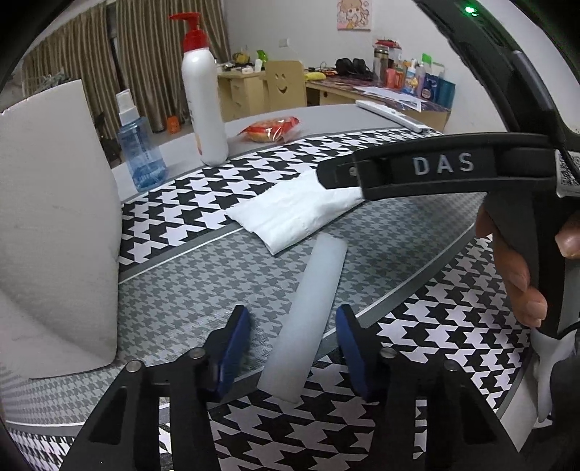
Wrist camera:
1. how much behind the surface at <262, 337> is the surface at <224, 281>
2.4cm
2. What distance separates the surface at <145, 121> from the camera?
18.0cm
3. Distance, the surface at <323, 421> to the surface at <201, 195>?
21.3cm
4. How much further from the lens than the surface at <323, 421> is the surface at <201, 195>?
11.7cm
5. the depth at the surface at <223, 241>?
16.6cm
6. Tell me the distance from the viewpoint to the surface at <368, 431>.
8.2cm
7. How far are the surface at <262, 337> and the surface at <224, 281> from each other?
4.7cm
